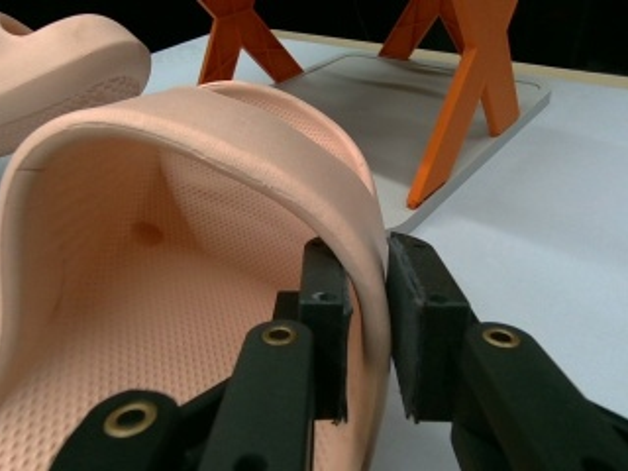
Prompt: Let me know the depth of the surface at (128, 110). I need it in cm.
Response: 8.7

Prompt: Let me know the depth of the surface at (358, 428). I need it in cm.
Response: 9.5

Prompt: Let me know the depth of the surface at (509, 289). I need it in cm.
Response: 21.2

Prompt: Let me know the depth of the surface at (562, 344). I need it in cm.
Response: 18.5

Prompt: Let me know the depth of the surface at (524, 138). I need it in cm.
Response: 32.5

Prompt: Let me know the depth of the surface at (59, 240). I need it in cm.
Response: 12.4

